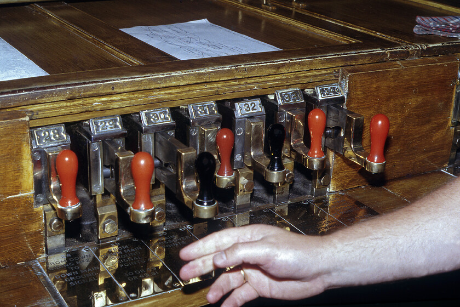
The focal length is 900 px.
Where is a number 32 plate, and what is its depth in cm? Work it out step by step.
Location: (249, 108)
Edges: (235, 108), (263, 108)
Size in pixels = 263 - 235 = 28 px
Physical size ≈ 3.6 cm
Distance = focal length × physical size / size in pixels = 900 × 3.6 / 28 = 115.7 cm
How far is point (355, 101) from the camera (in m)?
1.22
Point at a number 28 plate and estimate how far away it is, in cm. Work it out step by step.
Location: (50, 136)
Edges: (33, 137), (67, 135)
Size in pixels = √((67 - 33)² + (137 - 135)²) = 34 px
Physical size ≈ 4.0 cm
Distance = focal length × physical size / size in pixels = 900 × 4.0 / 34 = 105.9 cm
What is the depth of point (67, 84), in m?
1.03
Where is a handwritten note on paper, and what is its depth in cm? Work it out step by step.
Location: (197, 40)
Edges: (120, 29), (279, 49)
Size in pixels = √((279 - 120)² + (49 - 29)²) = 160 px
Physical size ≈ 22.7 cm
Distance = focal length × physical size / size in pixels = 900 × 22.7 / 160 = 127.7 cm
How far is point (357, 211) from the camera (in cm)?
123.0
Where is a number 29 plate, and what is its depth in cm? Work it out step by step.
Location: (105, 125)
Edges: (89, 126), (121, 123)
Size in pixels = √((121 - 89)² + (126 - 123)²) = 32 px
Physical size ≈ 3.8 cm
Distance = focal length × physical size / size in pixels = 900 × 3.8 / 32 = 106.9 cm
